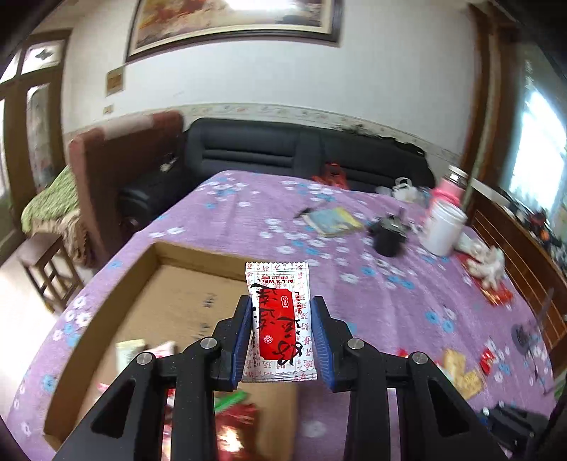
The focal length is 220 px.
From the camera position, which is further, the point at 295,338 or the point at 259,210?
the point at 259,210

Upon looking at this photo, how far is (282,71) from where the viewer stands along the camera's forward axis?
121.7 cm

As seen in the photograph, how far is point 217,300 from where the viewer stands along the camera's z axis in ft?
0.827

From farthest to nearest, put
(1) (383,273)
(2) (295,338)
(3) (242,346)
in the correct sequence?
(1) (383,273), (2) (295,338), (3) (242,346)

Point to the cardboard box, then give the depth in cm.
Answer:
[198, 255], 27.3 cm

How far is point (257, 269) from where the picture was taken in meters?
0.134

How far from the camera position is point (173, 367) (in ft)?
0.212

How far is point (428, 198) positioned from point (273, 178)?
0.947 m

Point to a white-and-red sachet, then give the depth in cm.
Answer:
(278, 319), 11.2 cm

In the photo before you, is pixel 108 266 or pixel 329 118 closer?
pixel 108 266

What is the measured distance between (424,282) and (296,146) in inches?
47.76

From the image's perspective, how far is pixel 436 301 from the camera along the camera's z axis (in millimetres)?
279

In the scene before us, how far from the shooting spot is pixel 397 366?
0.212 ft

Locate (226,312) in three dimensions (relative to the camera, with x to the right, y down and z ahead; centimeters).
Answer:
(-6.2, 7.9, 23.9)

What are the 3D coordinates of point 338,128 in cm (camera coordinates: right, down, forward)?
(43.2, -86.0, 140.6)

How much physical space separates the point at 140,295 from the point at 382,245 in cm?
39.8

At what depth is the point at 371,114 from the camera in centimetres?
130.5

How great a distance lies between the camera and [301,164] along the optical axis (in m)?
1.309

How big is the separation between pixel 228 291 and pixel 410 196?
4.207ft
